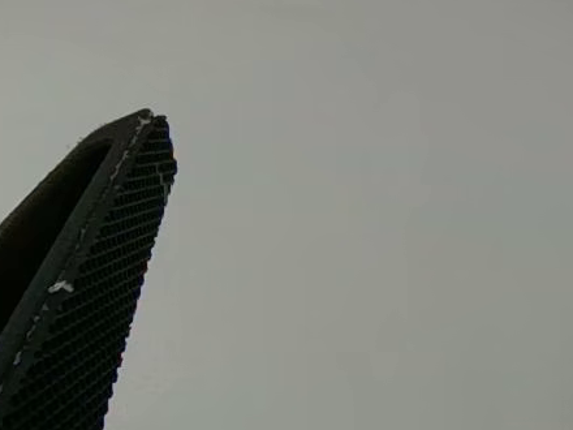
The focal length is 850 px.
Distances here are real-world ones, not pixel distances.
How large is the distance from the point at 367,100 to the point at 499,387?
161 millimetres

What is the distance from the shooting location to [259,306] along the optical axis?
29.3 cm

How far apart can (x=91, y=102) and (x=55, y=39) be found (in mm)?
65

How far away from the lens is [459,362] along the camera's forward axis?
0.870 feet

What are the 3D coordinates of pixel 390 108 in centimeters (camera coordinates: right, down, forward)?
(4.6, -4.7, 37.0)

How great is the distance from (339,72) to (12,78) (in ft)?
0.50

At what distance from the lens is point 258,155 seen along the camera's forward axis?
0.35 meters

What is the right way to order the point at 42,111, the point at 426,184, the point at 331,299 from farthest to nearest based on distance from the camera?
the point at 42,111
the point at 426,184
the point at 331,299

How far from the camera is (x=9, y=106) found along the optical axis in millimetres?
399

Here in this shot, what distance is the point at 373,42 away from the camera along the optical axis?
1.354ft

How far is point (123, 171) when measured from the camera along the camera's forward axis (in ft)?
0.37

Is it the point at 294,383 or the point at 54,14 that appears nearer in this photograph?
the point at 294,383

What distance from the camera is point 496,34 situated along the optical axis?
0.41 m

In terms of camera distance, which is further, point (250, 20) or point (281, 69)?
point (250, 20)

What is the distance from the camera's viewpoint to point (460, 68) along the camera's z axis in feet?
1.27

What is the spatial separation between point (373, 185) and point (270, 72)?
0.10 meters

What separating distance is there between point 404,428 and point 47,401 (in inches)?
6.93

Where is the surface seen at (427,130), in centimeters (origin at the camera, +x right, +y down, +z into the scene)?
(6.1, -3.6, 35.6)

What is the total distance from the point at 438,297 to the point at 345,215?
54 millimetres

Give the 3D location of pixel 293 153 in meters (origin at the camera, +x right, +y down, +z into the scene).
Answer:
(0.004, -0.026, 0.353)

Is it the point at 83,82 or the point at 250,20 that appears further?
the point at 250,20

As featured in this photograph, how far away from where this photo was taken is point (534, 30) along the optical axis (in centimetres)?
40.8

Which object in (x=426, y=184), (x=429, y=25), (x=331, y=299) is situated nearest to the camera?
(x=331, y=299)
